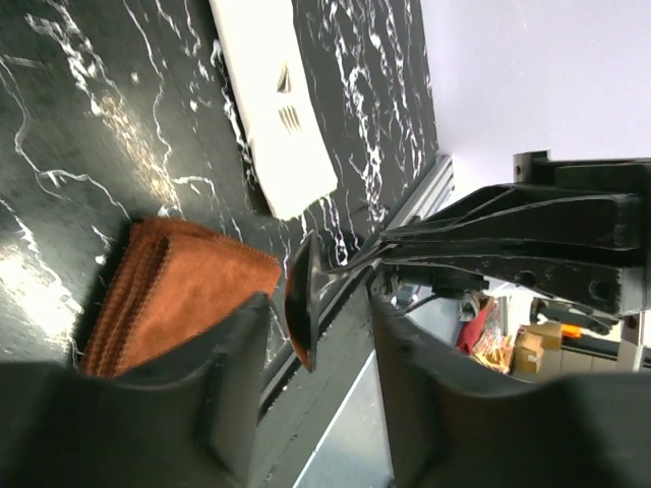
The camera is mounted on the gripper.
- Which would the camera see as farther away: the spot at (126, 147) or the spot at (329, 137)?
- the spot at (329, 137)
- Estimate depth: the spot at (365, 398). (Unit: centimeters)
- 61.0 centimetres
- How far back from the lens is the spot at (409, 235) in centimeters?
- 22.1 centimetres
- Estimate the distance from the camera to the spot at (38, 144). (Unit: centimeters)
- 22.7 centimetres
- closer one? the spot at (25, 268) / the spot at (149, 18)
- the spot at (25, 268)
